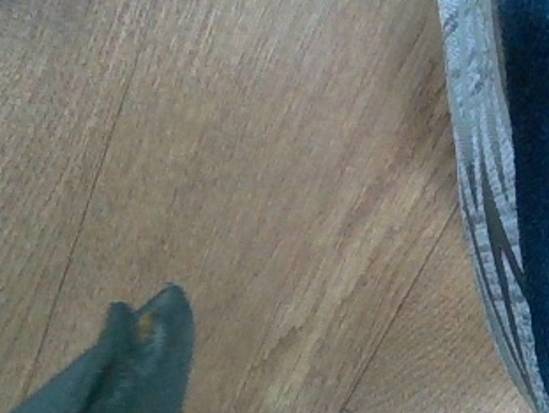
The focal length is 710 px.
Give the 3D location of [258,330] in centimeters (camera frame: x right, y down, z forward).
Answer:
(-0.4, 4.0, 23.5)

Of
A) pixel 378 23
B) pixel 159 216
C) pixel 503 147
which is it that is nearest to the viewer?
pixel 503 147

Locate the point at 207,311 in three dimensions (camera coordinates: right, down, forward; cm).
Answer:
(-2.1, 3.4, 23.9)

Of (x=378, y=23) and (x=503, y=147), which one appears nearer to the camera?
(x=503, y=147)

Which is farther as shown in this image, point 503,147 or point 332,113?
point 332,113

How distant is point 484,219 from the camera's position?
0.362 ft

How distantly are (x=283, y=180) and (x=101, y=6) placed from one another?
0.242 ft

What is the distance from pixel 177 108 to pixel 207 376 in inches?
3.68

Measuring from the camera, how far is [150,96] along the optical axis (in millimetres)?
217

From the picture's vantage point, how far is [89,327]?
10.19 inches

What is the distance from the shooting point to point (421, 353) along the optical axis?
0.22 m

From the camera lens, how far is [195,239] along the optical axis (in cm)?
23.0

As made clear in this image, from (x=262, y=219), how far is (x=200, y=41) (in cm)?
5.6

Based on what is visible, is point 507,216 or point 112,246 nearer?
point 507,216

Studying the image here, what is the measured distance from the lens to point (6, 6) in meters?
0.22

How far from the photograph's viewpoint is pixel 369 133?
7.72 inches

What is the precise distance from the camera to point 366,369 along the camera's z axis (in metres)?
0.23

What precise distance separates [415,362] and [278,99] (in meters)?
0.09

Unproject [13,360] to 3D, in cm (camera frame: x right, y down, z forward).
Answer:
(-9.4, 5.6, 27.7)

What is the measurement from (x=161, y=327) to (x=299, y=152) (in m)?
0.12

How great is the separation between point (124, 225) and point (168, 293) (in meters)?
0.14

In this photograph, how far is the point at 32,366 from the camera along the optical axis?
0.28m

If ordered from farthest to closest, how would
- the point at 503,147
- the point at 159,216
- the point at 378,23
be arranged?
the point at 159,216
the point at 378,23
the point at 503,147
